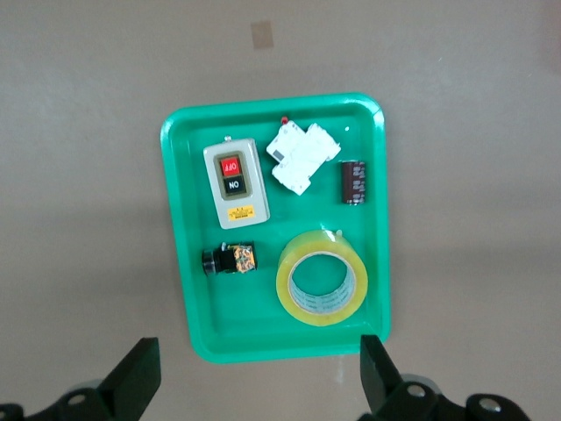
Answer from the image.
If the next step is grabbing the tape, which way, left or right in the camera image, should the gripper head? Answer in JSON. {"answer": "right"}
If the items were numbered upward starting from the bottom of the picture, which of the white breaker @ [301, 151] or the tape gets the smaller number? Answer in JSON. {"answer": "the tape"}
